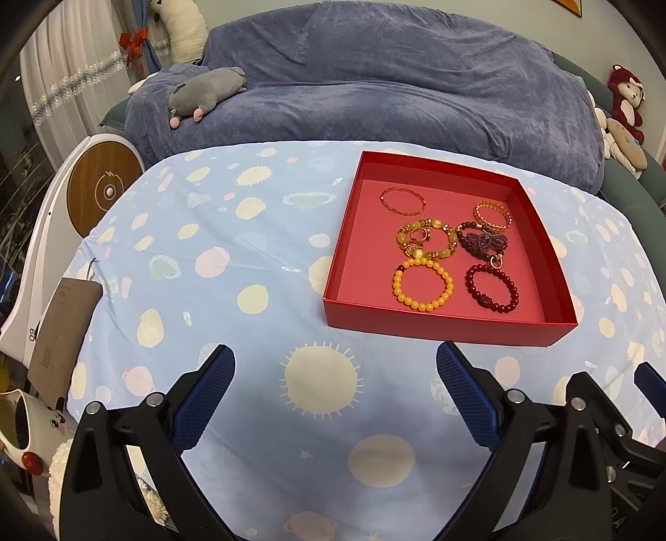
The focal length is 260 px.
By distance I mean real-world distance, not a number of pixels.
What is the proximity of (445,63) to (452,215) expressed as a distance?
1085 millimetres

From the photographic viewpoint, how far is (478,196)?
33.2cm

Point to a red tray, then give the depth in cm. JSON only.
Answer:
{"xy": [437, 331], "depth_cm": 19.5}

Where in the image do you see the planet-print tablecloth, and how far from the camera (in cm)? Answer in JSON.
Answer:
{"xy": [250, 300], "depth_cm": 24.8}

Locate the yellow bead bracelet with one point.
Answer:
(423, 284)

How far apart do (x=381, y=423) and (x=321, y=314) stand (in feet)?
0.366

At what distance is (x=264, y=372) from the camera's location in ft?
0.665

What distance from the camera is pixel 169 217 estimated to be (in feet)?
1.139

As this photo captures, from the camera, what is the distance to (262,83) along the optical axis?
106.3 cm

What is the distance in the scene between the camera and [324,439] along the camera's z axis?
0.167 m

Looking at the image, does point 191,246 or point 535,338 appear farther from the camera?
point 191,246

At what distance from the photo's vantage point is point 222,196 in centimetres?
36.5

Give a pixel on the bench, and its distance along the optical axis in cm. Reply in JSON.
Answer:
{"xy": [233, 283], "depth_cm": 26.2}

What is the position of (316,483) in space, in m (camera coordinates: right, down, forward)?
(-0.013, 0.161, 0.144)

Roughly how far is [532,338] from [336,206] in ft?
0.913

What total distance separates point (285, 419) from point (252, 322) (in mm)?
97

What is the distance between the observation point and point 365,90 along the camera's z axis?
2.717 ft

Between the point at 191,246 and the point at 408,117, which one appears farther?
the point at 408,117

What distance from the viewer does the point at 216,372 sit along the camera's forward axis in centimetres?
8.5

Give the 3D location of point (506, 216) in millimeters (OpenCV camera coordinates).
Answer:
(249, -78, 303)

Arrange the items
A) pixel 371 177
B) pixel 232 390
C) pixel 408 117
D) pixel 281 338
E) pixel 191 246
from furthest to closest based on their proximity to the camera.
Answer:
pixel 408 117 > pixel 371 177 > pixel 191 246 > pixel 281 338 > pixel 232 390
